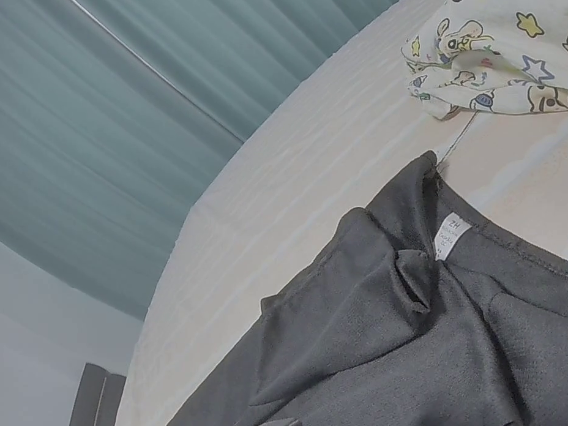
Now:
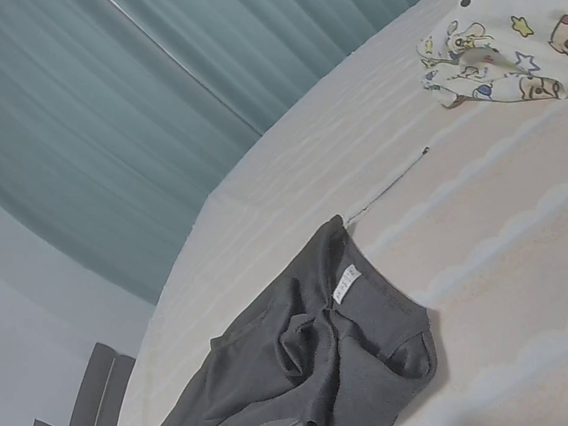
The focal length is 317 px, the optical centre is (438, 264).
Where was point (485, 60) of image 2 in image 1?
[483, 64]
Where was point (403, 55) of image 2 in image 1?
[387, 57]
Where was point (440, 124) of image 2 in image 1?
[433, 140]
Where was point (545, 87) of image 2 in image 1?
[559, 98]
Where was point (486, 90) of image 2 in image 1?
[486, 101]
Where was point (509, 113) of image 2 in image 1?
[516, 128]
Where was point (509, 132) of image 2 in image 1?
[518, 154]
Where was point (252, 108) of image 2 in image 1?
[237, 118]
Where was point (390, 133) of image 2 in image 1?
[375, 149]
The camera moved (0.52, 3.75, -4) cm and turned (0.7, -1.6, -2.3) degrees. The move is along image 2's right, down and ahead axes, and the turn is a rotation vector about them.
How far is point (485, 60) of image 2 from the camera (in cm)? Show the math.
Match in image 1: (483, 64)
Lens distortion: too large to triangulate
Depth by eye ≈ 27.8 cm
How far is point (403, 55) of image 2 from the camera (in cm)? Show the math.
Match in image 1: (387, 57)
Lens distortion: too large to triangulate
Depth by eye ≈ 57.8 cm
